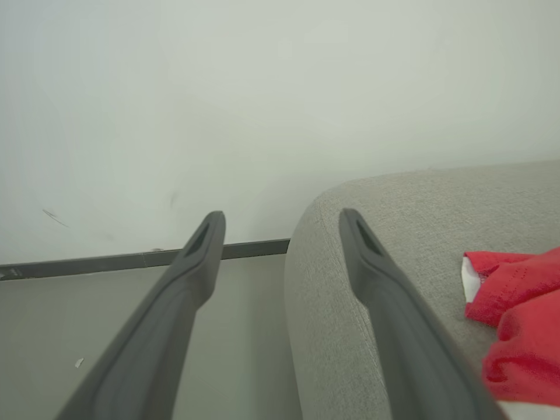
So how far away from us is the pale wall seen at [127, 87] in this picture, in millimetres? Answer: 467 millimetres
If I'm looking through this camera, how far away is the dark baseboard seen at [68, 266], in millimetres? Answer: 662 millimetres
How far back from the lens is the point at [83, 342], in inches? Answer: 21.0 inches
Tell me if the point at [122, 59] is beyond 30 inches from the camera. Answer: no
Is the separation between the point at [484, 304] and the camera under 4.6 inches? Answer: no
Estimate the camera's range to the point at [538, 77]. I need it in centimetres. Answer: 57.1 centimetres
